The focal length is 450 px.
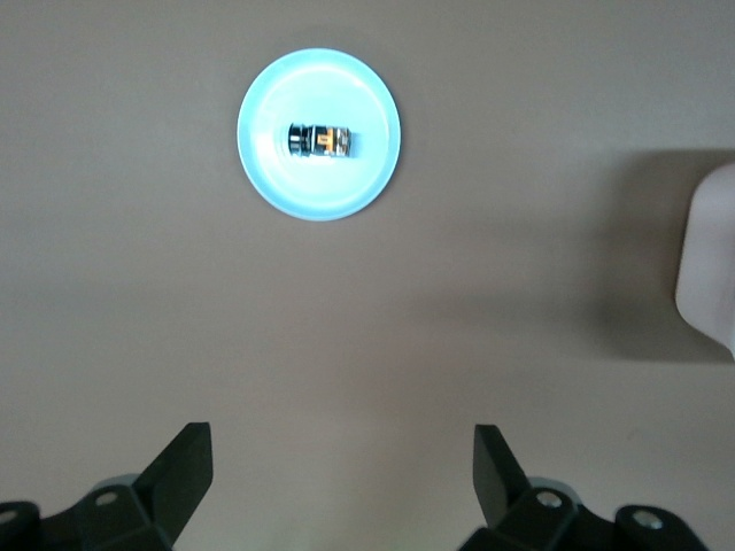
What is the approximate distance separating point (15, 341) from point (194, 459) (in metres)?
0.61

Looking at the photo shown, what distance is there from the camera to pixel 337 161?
51.6 cm

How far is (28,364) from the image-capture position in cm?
59.3

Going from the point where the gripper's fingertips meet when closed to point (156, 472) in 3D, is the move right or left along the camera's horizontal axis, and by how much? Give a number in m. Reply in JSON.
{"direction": "left", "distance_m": 0.046}

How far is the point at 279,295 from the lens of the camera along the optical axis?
0.56 metres

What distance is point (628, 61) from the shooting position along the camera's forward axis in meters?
0.48

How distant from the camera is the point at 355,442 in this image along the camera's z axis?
0.60 metres

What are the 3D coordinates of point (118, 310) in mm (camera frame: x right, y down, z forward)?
(-326, 39, 571)

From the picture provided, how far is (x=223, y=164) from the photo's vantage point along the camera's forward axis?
1.730ft

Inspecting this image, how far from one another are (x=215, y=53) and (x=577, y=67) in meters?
0.41

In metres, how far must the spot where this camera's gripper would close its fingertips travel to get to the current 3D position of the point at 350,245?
0.39

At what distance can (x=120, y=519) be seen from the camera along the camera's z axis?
0.316 ft

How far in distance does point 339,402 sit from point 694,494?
1.615 feet

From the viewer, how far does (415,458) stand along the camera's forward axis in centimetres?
59.9

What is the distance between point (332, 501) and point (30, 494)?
43.7 cm

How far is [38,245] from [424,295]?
48.9 cm

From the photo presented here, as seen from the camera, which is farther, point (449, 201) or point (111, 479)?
point (111, 479)

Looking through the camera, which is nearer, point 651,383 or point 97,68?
point 97,68

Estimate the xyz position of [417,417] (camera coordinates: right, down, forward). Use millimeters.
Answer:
(61, 180, 586)

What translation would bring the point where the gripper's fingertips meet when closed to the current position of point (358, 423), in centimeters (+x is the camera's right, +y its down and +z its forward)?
(-0.6, 12.7, 42.7)

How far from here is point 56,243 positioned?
1.821 ft

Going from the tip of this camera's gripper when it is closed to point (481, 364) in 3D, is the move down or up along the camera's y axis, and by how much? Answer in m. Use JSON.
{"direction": "down", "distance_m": 0.045}

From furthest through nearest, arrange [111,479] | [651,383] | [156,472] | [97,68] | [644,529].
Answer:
1. [111,479]
2. [651,383]
3. [97,68]
4. [156,472]
5. [644,529]

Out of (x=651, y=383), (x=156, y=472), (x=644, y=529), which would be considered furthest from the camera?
(x=651, y=383)

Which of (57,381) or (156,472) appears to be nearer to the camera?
(156,472)

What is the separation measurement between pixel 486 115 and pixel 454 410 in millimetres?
367

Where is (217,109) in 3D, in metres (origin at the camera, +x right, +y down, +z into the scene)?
(-0.178, -0.198, 0.514)
